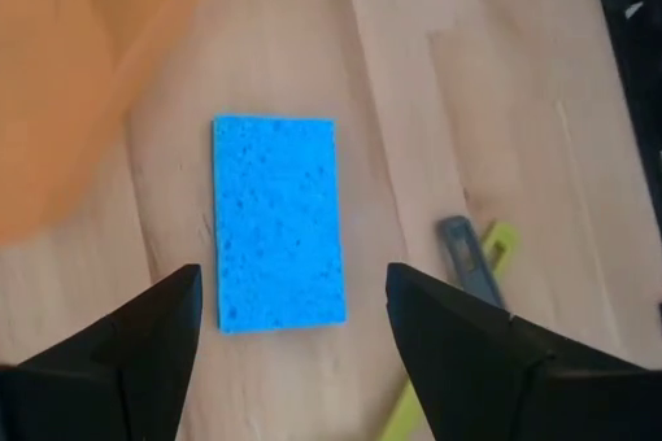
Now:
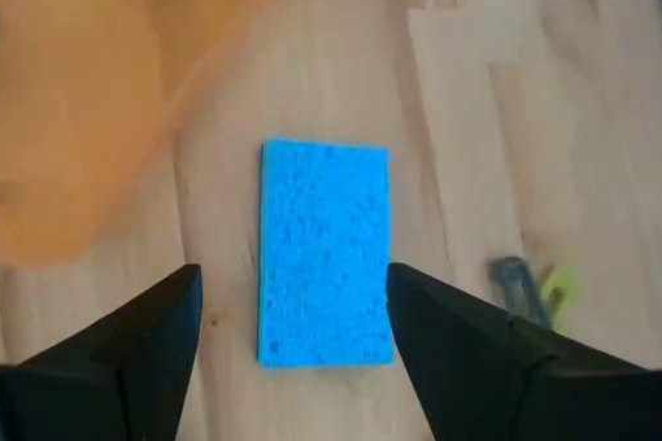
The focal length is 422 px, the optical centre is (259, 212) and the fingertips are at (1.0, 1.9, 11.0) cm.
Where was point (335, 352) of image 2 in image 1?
[292, 315]
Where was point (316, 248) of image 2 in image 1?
[269, 218]
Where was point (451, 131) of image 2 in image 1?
[395, 100]
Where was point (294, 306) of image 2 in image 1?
[249, 274]
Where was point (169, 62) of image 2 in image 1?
[114, 43]
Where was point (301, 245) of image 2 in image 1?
[254, 216]
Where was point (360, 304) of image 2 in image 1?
[314, 268]
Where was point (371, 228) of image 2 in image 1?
[322, 196]
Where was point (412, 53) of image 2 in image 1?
[355, 25]
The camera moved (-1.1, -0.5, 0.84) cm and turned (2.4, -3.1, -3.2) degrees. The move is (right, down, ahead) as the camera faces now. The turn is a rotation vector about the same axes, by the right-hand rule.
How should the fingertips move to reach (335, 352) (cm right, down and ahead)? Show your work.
In image 1: (292, 315)
Lens distortion: small
With the camera's turn undone = (292, 315) rotated by (-2.4, 3.1, 3.2) degrees = (309, 337)
Disparity in x = 309 - 335 = -26 px
Pixels from centre = 309 - 259 = 50 px
Depth = (focal length * move right - pixels from centre * move ahead) / disparity = (422 * (-1.1) - 50 * 0.84) / (-26) = (-464.2 - 42) / (-26) = -506.2 / (-26) = 19.5 cm
Right of the camera = (x - centre x) * depth / focal length = (335 - 259) * 19.5 / 422 = 3.5 cm
Down from the camera = (y - centre y) * depth / focal length = (352 - 212) * 19.5 / 422 = 6.5 cm
Offset = (right, down, depth) - fingertips = (3.5, 6.5, 19.5) - (1.0, 1.9, 11.0) = (2.5, 4.6, 8.5) cm
Is that point where the fingertips would close? no
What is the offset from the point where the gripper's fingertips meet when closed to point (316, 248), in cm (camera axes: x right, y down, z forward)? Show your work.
In image 1: (269, 218)
Lens distortion: small
With the camera's turn undone = (269, 218) rotated by (-2.4, 3.1, 3.2) degrees = (291, 237)
Disparity in x = 291 - 316 = -25 px
Pixels from centre = 291 - 259 = 32 px
Depth = (focal length * move right - pixels from centre * move ahead) / disparity = (422 * (-1.1) - 32 * 0.84) / (-25) = (-464.2 - 26.88) / (-25) = -491.08 / (-25) = 19.6 cm
Right of the camera = (x - centre x) * depth / focal length = (316 - 259) * 19.6 / 422 = 2.6 cm
Down from the camera = (y - centre y) * depth / focal length = (248 - 212) * 19.6 / 422 = 1.7 cm
Offset = (right, down, depth) - fingertips = (2.6, 1.7, 19.6) - (1.0, 1.9, 11.0) = (1.6, -0.2, 8.6) cm
Is that point where the fingertips would close? no
